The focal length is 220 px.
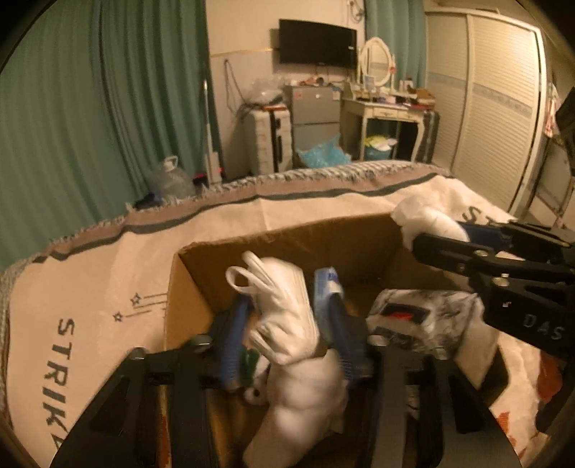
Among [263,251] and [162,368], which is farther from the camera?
[263,251]

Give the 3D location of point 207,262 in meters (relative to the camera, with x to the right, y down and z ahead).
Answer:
(-0.060, 0.016, 0.163)

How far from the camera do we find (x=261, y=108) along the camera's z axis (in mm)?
1343

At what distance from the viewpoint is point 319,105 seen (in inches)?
54.36

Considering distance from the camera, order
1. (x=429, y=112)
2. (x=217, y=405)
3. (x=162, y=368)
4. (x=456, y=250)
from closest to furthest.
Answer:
(x=162, y=368) < (x=456, y=250) < (x=217, y=405) < (x=429, y=112)

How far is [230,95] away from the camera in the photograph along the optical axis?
4.799ft

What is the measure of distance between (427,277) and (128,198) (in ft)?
6.618

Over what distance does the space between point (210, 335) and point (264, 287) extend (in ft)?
0.111

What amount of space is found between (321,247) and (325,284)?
1.35 inches

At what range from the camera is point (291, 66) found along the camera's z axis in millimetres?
1402

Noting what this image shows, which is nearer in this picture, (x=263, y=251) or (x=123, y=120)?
(x=263, y=251)

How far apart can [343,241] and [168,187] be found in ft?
4.636

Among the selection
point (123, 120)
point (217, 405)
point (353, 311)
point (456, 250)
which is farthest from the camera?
point (123, 120)

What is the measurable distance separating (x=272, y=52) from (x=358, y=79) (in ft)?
2.597

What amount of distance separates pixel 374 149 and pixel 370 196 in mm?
1571

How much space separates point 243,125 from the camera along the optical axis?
1.579 metres

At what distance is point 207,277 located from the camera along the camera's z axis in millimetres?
173

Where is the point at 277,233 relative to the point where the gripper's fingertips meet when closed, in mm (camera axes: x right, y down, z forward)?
(-6, -41, 35)

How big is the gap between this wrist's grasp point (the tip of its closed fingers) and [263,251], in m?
0.052

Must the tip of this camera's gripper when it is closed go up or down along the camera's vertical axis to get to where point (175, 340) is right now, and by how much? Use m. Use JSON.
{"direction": "down", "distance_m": 0.023}

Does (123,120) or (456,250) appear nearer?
(456,250)

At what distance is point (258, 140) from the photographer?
1.407 metres

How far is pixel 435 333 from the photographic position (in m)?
0.101

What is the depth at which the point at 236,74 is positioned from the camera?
4.451 ft

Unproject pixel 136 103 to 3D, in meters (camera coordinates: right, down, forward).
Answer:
(-1.204, -1.115, 1.218)

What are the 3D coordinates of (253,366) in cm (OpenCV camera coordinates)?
(-2.7, 10.4, 16.4)

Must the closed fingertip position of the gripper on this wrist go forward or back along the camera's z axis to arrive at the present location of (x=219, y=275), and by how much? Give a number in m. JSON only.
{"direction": "forward", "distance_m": 0.045}
